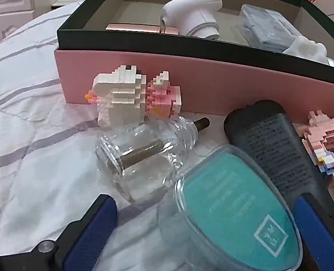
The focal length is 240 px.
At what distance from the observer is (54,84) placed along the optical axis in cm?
18.0

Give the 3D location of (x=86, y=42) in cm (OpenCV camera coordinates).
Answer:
(-5.3, -5.7, 13.6)

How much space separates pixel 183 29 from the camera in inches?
7.82

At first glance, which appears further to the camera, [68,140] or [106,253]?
[68,140]

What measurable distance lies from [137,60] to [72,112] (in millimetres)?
63

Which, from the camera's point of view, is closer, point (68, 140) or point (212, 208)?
point (212, 208)

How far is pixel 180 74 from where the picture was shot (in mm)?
150

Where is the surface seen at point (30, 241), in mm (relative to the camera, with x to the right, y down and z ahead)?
(-76, 56, 103)

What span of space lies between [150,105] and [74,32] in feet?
0.223

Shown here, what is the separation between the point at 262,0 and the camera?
0.303 metres

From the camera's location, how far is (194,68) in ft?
0.478

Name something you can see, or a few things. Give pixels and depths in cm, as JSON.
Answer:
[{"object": "dark remote", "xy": [282, 155], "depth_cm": 13.3}, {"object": "teal oval case", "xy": [236, 213], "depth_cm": 9.6}]

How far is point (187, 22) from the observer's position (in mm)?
195

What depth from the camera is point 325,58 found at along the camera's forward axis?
0.504ft

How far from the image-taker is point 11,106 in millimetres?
159

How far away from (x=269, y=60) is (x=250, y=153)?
6.3 cm

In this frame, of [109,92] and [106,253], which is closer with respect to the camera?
[106,253]

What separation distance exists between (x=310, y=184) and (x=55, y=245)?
134 millimetres
